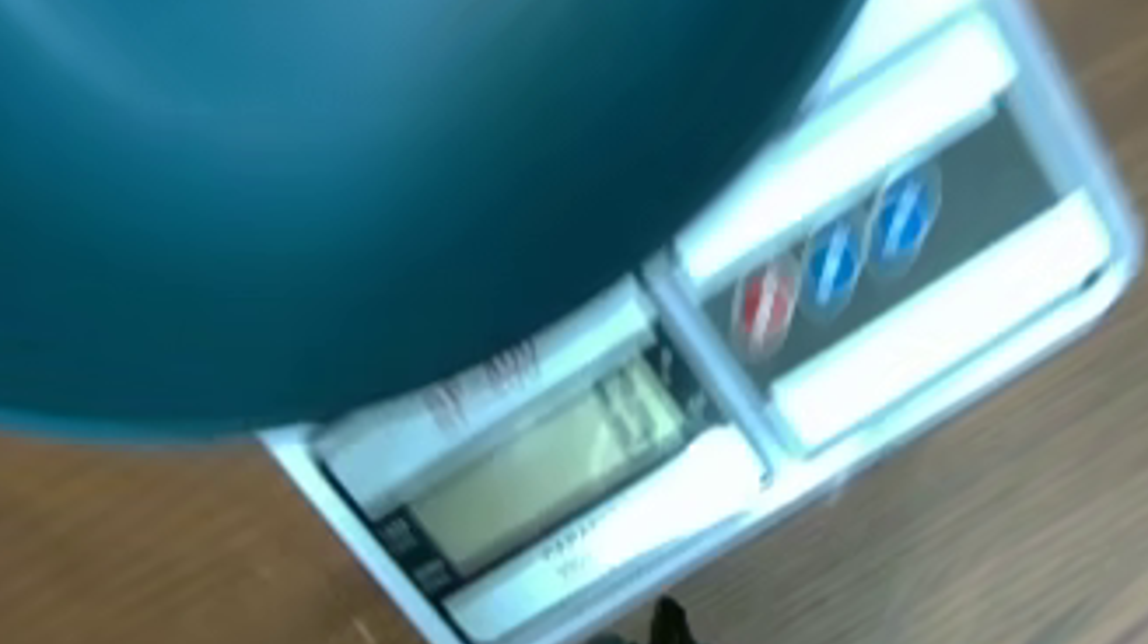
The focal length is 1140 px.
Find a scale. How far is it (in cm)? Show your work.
Pixel: (915, 250)
Opposite edges: (406, 615), (1052, 57)
Span in the image = √((1052 - 406)² + (615 - 57)²) = 854 px
Physical span ≈ 15.6 cm
Distance = focal length · physical span / span in the image = 1140 · 15.6 / 854 = 20.8 cm
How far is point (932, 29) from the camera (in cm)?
19.3
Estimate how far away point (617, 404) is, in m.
0.207
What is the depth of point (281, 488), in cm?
22.9
